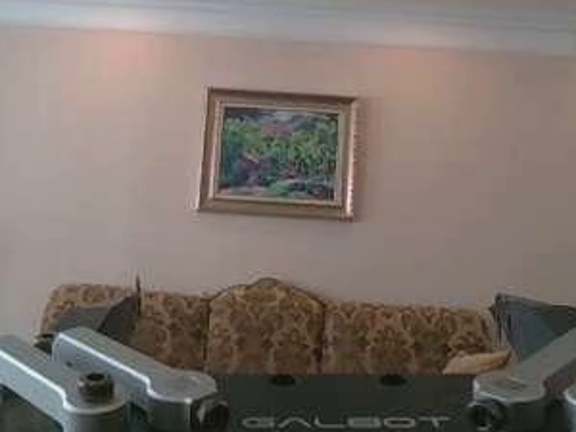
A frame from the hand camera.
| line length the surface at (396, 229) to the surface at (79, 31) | 193.0 cm |
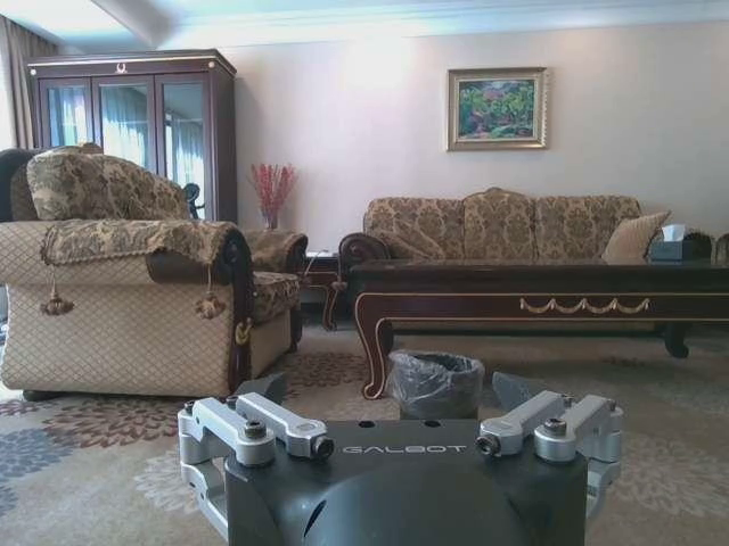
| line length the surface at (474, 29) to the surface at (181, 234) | 317.5 cm |
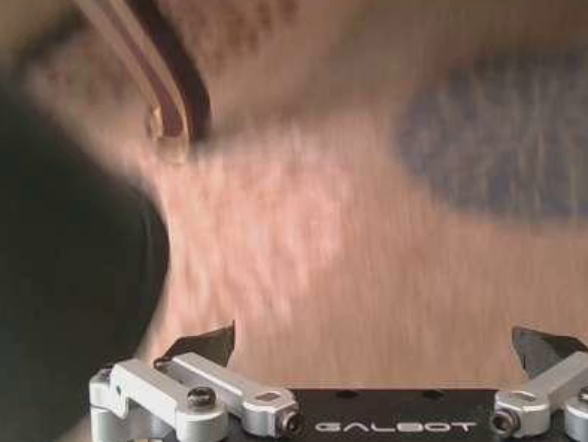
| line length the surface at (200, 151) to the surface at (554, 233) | 51.2 cm |
